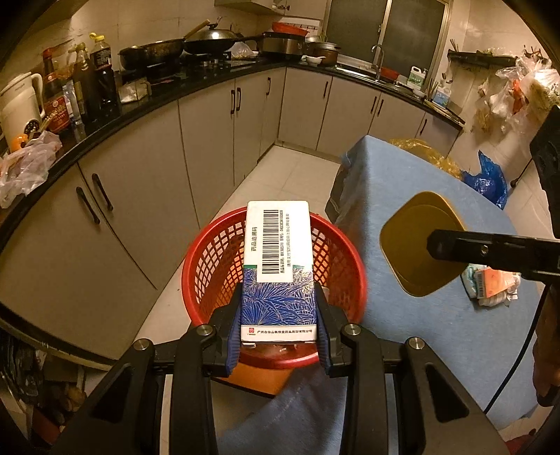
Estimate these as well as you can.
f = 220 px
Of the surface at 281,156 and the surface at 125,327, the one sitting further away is the surface at 281,156.
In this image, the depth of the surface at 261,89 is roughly one hundred nine centimetres.
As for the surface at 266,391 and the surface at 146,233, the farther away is the surface at 146,233.
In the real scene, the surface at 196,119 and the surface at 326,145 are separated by one hundred twenty-three centimetres, point to point.
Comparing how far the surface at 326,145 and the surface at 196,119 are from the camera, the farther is the surface at 326,145.
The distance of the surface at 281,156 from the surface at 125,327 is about one hundred sixty centimetres.
